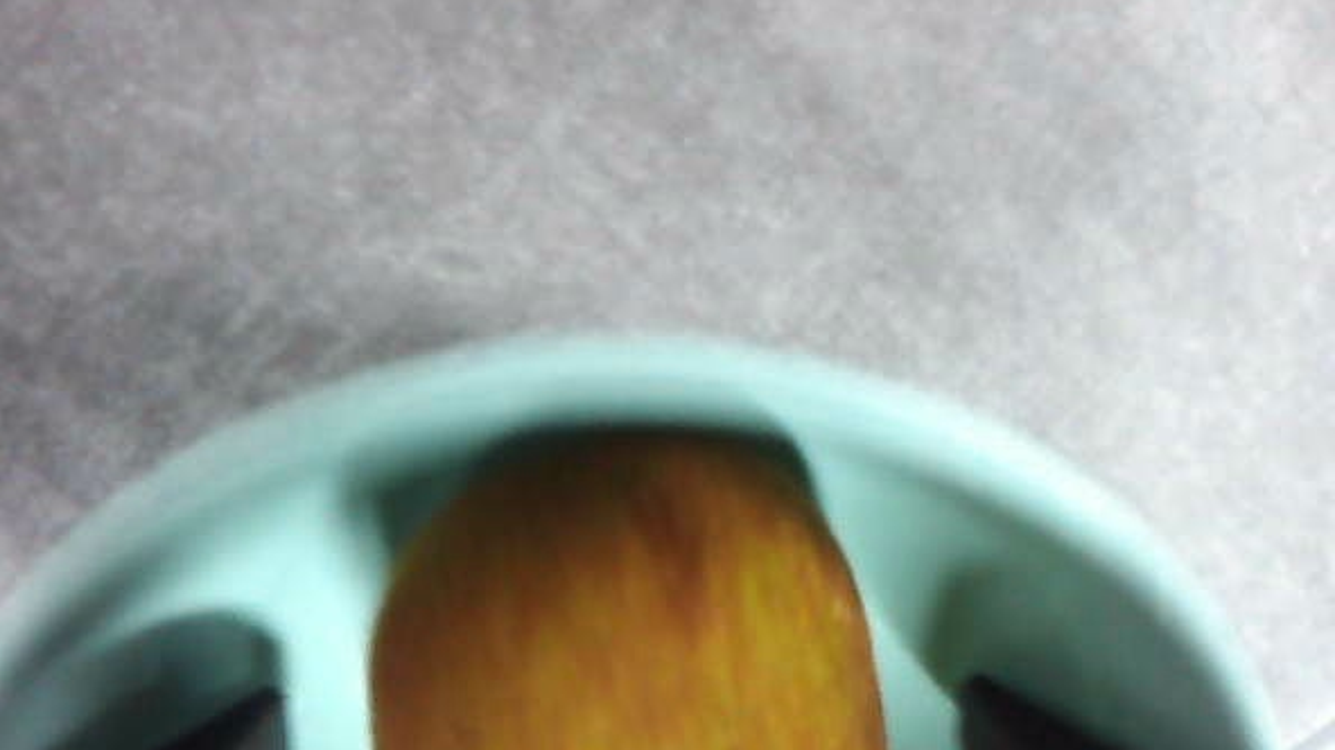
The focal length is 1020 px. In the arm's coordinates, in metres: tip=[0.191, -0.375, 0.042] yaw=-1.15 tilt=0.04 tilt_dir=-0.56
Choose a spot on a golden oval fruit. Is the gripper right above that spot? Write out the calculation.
Golden oval fruit: at (633, 717)
Going straight down, the gripper lands at: (637, 710)
Gap right in the picture ≈ -0.002 m
Gap up in the picture ≈ 0.018 m
Picture right, in the arm's axes = (cos(yaw), sin(yaw)) = (cos(-1.15), sin(-1.15)) = (0.408, -0.913)
Picture up, in the arm's axes = (-sin(yaw), cos(yaw)) = (0.913, 0.408)
Move = gap right × picture right + gap up × picture up = -0.002 × (0.408, -0.913) + 0.018 × (0.913, 0.408) = (0.016, 0.009) m
Target = tip + move = (0.191, -0.375) + (0.016, 0.009) = (0.207, -0.366) m
Distance to move = √(0.016² + 0.009²) = 0.018 m
Lined up (within 0.02 m)? 0.018 < 0.02, so yes
